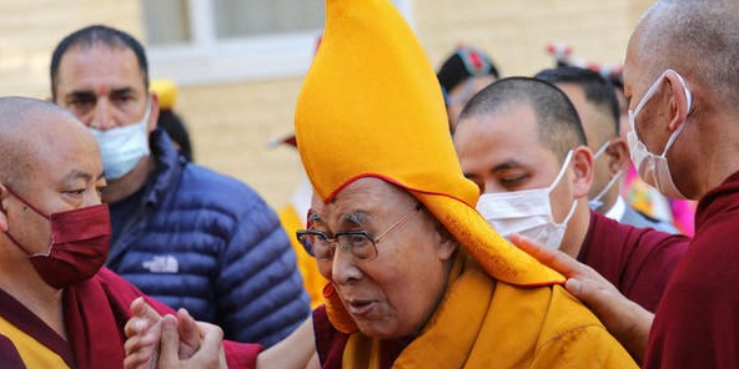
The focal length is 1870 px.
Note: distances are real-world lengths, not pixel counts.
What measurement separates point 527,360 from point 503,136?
4.73 feet

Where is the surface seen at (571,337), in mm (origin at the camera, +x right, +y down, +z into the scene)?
(464, 352, 4298)

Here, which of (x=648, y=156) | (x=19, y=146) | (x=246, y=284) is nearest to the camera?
(x=648, y=156)

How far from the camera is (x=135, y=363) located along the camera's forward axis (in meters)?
4.75

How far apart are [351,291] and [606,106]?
302 centimetres

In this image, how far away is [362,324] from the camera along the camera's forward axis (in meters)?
4.47

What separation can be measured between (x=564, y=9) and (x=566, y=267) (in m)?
8.93

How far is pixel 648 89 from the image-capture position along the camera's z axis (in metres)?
3.99

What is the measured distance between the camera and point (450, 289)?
453cm

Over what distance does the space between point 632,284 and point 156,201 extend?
6.98 feet

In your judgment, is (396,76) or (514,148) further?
(514,148)

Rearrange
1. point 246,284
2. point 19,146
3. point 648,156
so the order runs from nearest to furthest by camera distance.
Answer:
point 648,156, point 19,146, point 246,284

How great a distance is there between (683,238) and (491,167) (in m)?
0.61

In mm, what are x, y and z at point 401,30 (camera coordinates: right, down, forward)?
(78, -376, 4553)

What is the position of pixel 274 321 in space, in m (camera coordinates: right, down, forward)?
(-0.34, 0.49, 6.73)

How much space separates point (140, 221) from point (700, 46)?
3316 millimetres

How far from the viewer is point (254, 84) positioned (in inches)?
514

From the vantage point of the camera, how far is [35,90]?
1096 centimetres

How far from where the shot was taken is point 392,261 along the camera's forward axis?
4.40 metres

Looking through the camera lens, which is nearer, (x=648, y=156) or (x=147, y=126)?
(x=648, y=156)

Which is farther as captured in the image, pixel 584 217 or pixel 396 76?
pixel 584 217

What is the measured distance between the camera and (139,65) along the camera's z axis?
23.6ft

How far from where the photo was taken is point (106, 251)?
5158 millimetres
